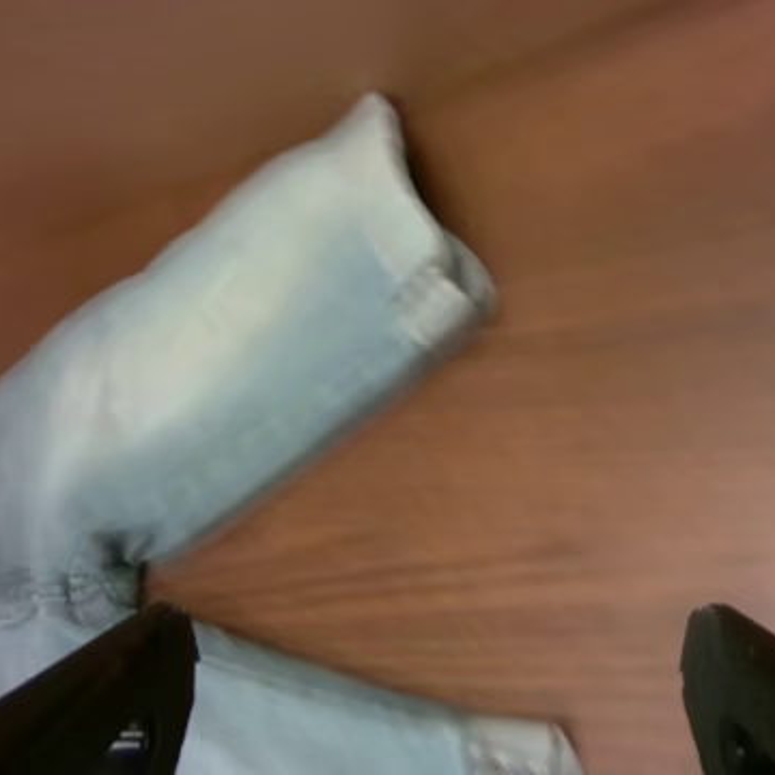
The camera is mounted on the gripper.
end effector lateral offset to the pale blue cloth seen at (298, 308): Left 3 inches
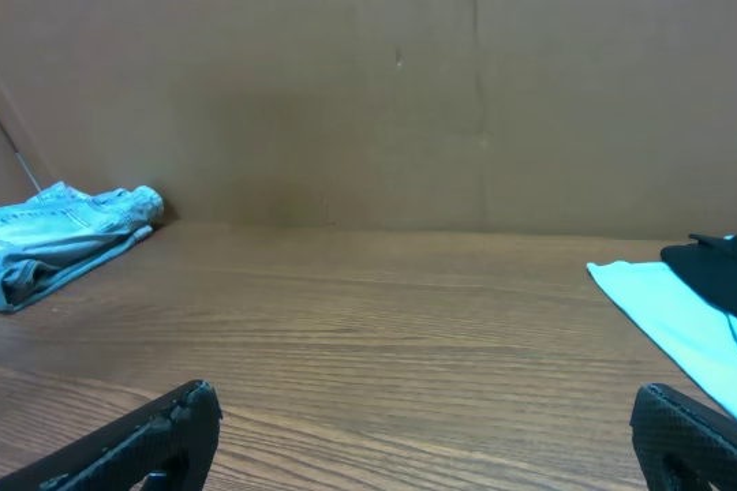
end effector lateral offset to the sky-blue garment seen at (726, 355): Right 10 inches
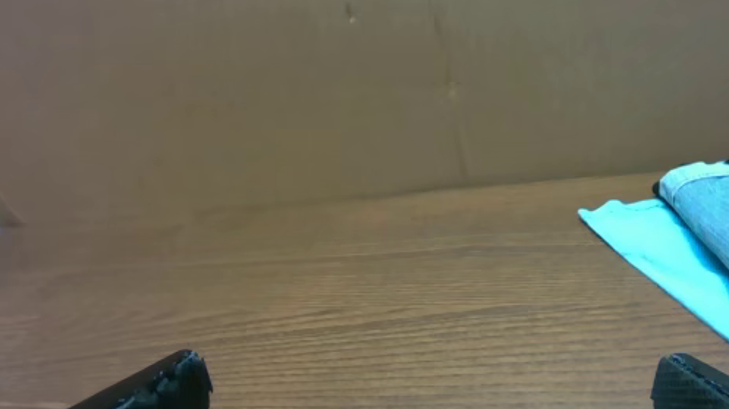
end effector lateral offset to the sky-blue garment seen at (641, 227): Right 8 inches
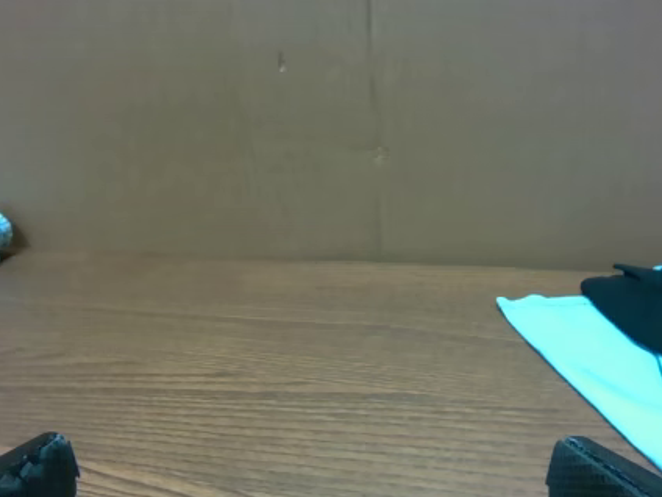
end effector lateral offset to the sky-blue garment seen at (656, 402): Right 10 inches
